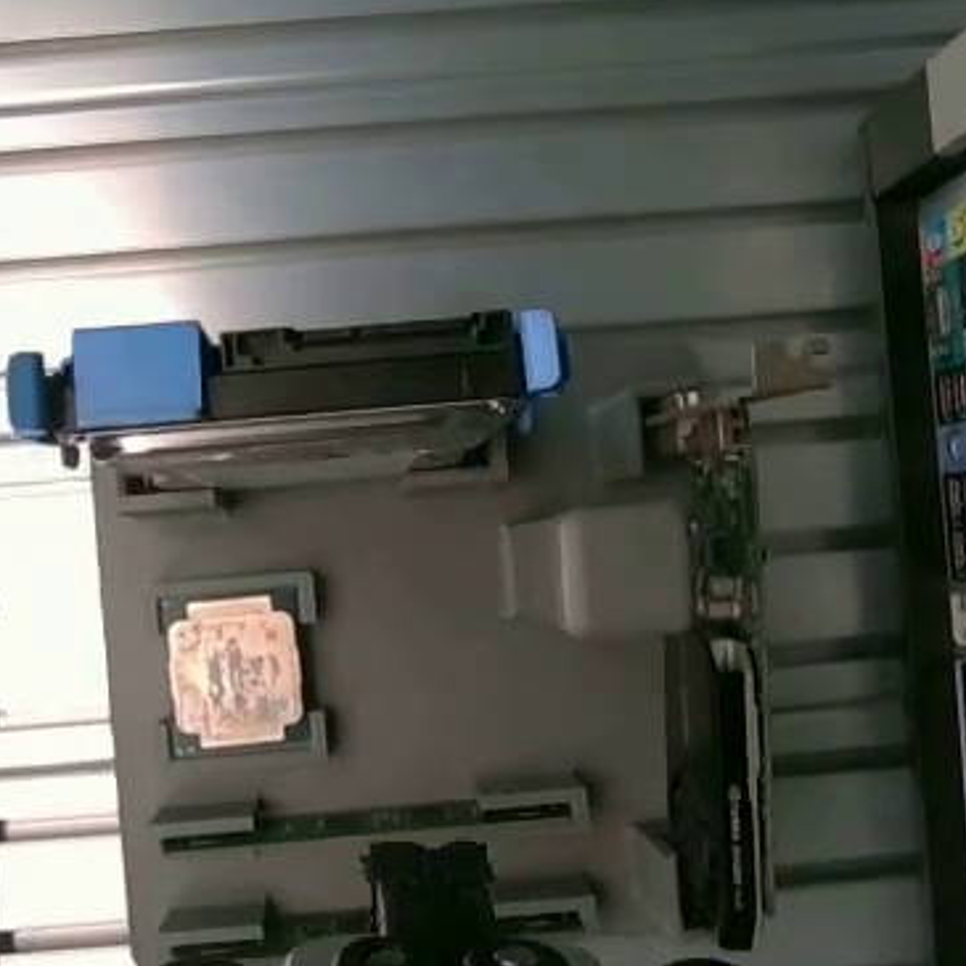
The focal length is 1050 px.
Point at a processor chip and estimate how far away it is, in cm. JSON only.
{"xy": [231, 649], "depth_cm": 35.1}
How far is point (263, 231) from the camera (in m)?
0.38
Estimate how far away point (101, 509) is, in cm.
36.7
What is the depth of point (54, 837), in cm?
37.2
